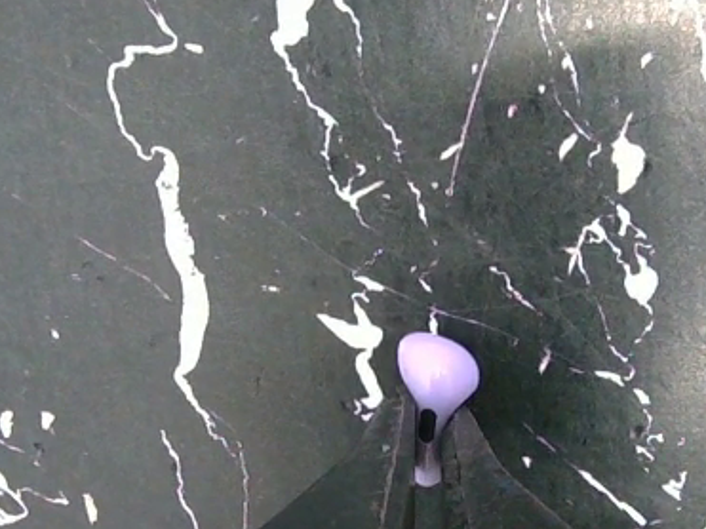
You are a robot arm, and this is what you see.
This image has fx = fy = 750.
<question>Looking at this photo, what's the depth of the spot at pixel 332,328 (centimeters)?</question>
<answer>Its depth is about 15.5 centimeters.</answer>
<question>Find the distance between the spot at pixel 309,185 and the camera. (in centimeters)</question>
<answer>15.0 centimeters or so.</answer>
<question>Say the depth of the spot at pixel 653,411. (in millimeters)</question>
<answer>137 millimeters or so.</answer>
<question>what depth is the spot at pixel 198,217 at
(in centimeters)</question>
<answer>Roughly 15.9 centimeters from the viewpoint.</answer>
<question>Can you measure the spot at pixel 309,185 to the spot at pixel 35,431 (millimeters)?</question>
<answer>That's roughly 94 millimeters.</answer>
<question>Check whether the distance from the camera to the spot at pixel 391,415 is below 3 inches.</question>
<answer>no</answer>
